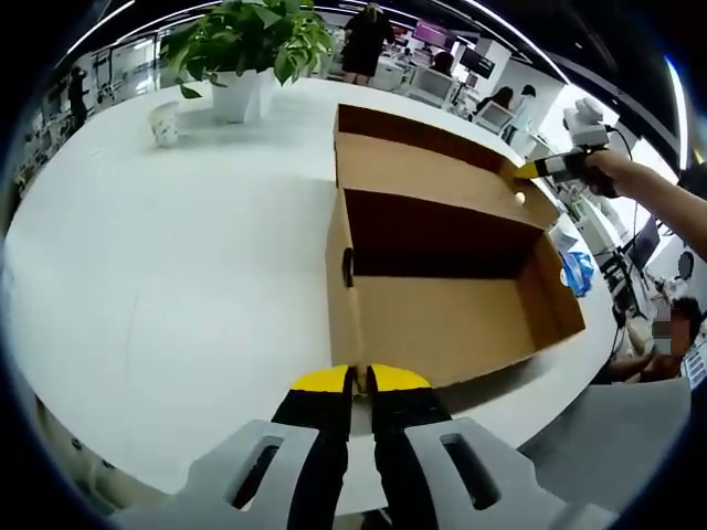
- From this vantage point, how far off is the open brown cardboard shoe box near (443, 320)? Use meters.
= 0.227
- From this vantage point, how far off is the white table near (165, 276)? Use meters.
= 0.185
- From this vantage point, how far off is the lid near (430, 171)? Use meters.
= 0.271
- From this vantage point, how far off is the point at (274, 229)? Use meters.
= 0.258
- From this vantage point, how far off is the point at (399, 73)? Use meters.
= 2.241
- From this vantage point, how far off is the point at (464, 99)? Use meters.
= 2.797
